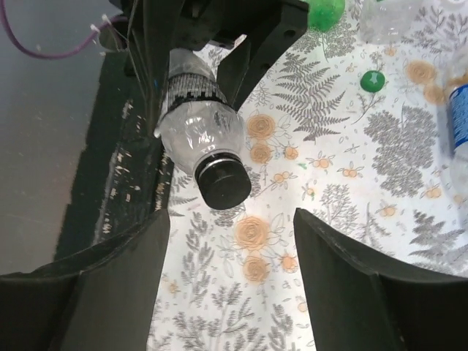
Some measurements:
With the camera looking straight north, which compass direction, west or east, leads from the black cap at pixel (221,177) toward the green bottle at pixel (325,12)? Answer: East.
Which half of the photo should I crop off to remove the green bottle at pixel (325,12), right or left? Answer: Right.
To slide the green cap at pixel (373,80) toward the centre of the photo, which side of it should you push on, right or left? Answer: Right.
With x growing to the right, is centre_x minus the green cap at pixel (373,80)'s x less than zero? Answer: Yes.
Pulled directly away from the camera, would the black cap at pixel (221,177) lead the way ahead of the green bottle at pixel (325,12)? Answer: No.
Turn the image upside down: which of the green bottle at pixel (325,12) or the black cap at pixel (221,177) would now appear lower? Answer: The green bottle.
